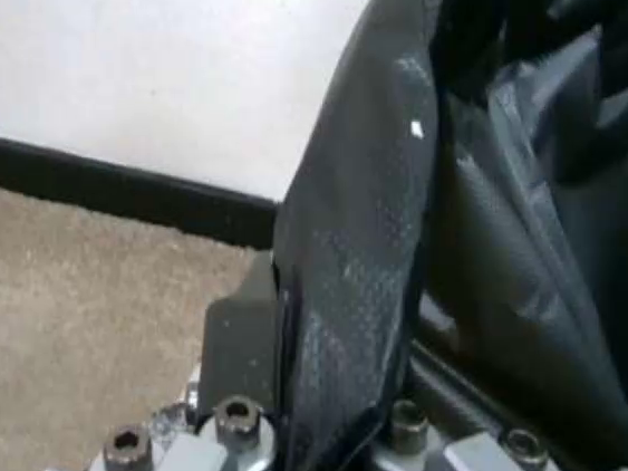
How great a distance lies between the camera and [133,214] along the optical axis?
622mm

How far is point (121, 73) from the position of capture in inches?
21.77

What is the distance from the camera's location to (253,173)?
614 millimetres

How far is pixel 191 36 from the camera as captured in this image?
53.8 centimetres

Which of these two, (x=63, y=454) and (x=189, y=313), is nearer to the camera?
(x=63, y=454)

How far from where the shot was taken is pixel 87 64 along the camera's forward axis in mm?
546

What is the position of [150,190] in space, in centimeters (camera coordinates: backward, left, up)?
(-61.0, 18.7, 3.9)

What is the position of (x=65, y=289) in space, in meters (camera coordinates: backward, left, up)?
(-0.551, 0.264, -0.042)

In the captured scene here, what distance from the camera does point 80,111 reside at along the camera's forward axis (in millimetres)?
571

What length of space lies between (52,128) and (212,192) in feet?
0.605

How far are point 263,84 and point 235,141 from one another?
0.059m

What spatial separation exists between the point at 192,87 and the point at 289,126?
106 mm

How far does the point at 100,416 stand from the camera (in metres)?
0.481

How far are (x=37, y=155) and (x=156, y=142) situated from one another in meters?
0.139

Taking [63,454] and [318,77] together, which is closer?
[63,454]

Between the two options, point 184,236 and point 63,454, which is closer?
point 63,454

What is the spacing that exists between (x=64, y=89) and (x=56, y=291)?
6.34 inches

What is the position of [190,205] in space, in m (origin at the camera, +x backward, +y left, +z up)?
(-0.619, 0.143, 0.026)

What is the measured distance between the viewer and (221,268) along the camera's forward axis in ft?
2.030

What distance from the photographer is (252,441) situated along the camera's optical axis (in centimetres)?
9.7

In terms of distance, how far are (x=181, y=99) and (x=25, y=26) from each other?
0.537ft
